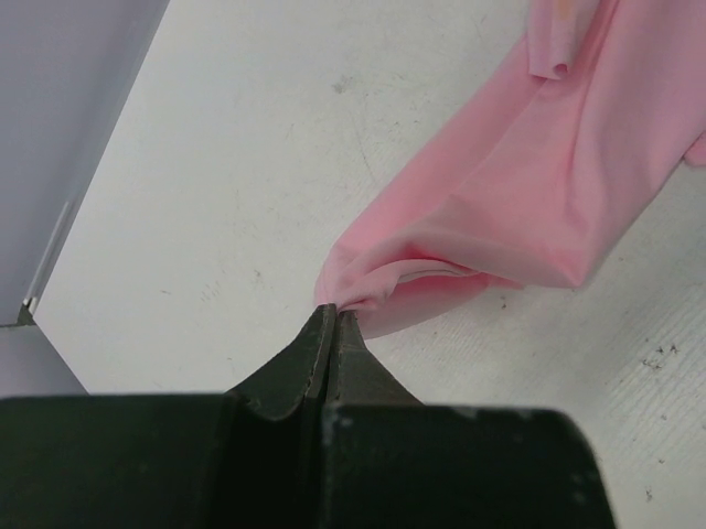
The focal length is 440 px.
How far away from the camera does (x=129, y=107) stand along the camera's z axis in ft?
1.692

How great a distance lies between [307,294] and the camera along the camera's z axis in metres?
0.405

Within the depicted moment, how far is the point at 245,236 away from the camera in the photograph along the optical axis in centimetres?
43.8

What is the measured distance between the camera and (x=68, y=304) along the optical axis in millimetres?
572

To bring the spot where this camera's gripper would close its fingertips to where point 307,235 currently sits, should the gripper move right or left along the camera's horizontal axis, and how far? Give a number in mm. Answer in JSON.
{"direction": "left", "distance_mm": 35}

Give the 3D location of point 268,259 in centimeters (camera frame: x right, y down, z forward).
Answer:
(-8.0, -1.0, 42.4)

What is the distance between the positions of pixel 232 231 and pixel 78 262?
26.3 centimetres

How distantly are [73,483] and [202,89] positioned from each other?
1.641 feet

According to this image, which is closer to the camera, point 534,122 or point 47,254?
point 534,122

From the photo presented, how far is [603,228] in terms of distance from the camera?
0.894 ft

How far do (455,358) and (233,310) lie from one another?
229mm

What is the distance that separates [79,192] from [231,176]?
263 millimetres

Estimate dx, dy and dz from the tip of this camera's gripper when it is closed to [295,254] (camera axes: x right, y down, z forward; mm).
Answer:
(-48, -32, 262)

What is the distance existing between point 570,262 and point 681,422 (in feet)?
0.411

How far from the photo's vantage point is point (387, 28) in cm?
36.8

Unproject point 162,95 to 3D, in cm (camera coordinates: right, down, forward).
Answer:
(-21.4, -19.8, 49.0)

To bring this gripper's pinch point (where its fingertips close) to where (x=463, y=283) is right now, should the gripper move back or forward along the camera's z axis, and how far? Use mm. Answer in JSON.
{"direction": "forward", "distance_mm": 149}

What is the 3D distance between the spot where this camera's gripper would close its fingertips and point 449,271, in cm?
14.7

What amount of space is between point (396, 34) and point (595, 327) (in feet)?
0.921

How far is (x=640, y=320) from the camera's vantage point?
0.944 feet

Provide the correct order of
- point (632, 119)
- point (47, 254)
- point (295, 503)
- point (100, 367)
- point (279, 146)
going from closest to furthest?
point (295, 503), point (632, 119), point (279, 146), point (100, 367), point (47, 254)

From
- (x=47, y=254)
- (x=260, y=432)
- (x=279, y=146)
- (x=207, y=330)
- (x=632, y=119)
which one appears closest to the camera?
(x=260, y=432)

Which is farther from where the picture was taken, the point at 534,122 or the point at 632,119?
the point at 534,122

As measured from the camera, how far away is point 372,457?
3.1 cm

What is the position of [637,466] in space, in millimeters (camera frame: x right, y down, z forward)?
(193, 133, 289)

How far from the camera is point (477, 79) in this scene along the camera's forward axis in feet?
1.098

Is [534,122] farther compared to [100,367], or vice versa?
[100,367]
